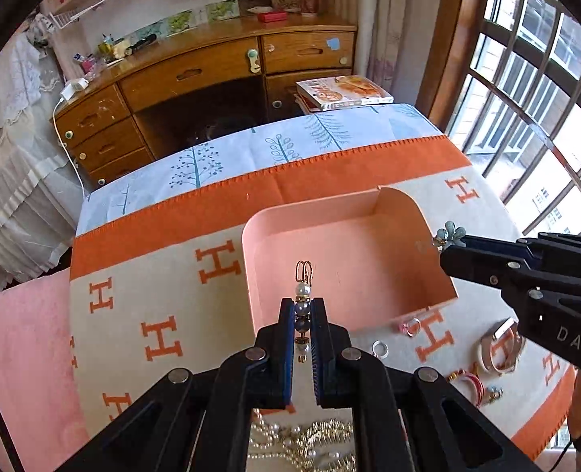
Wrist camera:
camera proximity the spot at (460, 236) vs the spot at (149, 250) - the spot at (460, 236)
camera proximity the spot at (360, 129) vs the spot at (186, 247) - the spot at (186, 247)
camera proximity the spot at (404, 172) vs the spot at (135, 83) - the spot at (404, 172)
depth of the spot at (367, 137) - 13.9 in
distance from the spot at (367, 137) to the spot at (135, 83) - 30.4 in
